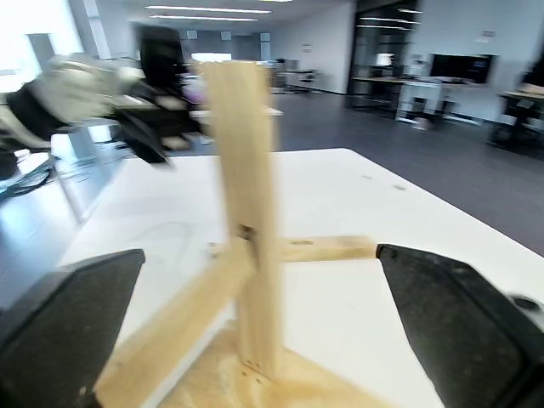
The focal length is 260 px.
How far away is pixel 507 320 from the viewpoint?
50 mm

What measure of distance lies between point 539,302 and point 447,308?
0.372 meters

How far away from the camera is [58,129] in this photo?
0.308 metres

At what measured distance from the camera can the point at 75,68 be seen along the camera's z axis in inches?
10.87

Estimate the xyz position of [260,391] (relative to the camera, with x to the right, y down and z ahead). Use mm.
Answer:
(-7, 141, 217)

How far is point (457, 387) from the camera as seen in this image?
0.191 feet

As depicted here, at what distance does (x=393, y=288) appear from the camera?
0.089m

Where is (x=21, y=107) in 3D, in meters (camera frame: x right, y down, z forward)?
(-0.277, -0.129, 0.283)

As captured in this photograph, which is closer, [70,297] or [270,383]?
[70,297]

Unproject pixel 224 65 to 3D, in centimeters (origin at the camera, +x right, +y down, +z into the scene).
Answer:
(-2.0, -7.2, 11.8)

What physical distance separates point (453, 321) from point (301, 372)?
20.3 centimetres

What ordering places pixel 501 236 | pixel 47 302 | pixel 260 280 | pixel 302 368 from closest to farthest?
pixel 47 302 < pixel 260 280 < pixel 302 368 < pixel 501 236

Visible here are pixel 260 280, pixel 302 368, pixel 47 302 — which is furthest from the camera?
pixel 302 368

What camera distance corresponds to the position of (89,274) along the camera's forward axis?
0.219 feet

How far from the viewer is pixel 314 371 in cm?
23.2

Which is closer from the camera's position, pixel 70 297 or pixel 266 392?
pixel 70 297

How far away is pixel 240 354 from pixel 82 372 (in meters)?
0.188

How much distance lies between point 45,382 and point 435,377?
9.1 centimetres

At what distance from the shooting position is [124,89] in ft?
0.918

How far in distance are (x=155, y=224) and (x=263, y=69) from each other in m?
0.394

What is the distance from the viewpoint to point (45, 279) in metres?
0.061

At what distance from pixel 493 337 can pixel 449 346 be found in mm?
13

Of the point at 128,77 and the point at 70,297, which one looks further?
the point at 128,77
